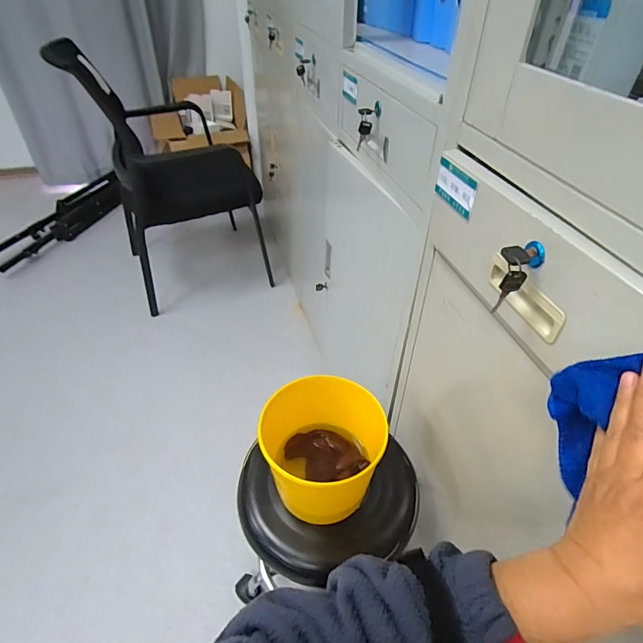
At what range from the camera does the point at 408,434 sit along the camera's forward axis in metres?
0.846

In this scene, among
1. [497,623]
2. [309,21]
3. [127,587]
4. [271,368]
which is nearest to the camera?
[497,623]

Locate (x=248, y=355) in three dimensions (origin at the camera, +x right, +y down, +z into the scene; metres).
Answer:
(-0.330, 0.152, 1.852)

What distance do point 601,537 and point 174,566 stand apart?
1211mm

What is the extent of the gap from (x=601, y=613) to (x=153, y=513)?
1.223 meters

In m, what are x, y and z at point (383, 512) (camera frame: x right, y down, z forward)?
(0.107, 0.329, 0.703)

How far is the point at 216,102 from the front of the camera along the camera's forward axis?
99.62 inches

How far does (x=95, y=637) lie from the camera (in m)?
1.035

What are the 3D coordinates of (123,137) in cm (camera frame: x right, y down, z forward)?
(-65.4, -60.9, 134.7)

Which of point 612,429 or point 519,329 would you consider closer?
point 612,429

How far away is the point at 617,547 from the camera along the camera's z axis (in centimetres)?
25.4

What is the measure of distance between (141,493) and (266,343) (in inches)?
31.95

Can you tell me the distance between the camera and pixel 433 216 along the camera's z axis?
56.6cm

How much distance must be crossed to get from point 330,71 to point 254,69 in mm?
1258

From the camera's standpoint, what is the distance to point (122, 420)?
137.7 centimetres

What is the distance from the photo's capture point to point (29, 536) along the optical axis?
41.80 inches

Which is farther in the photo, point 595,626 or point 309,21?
point 309,21

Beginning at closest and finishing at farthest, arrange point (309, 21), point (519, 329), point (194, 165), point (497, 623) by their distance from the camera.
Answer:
point (497, 623) → point (519, 329) → point (309, 21) → point (194, 165)

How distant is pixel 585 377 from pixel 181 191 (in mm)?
1405

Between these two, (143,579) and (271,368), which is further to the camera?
(271,368)

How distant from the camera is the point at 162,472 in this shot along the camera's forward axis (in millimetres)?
1256

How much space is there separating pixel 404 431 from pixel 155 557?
0.831m

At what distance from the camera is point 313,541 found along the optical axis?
677 mm
